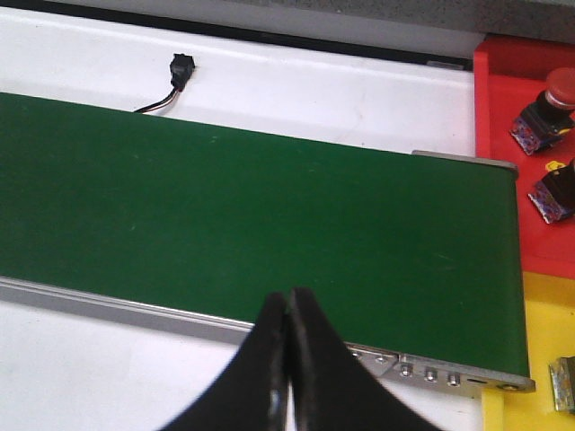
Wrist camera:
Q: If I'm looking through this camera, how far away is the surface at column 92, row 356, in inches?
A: 13.0 inches, roughly.
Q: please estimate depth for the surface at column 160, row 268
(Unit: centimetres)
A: It's roughly 29.2 centimetres from the lens.
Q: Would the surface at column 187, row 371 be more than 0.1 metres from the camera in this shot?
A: Yes
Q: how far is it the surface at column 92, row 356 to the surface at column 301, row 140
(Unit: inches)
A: Roughly 8.9 inches.
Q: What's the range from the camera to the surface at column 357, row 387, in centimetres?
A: Roughly 7.0 centimetres from the viewpoint.
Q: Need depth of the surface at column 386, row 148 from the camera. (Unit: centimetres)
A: I'd say 42.5 centimetres.
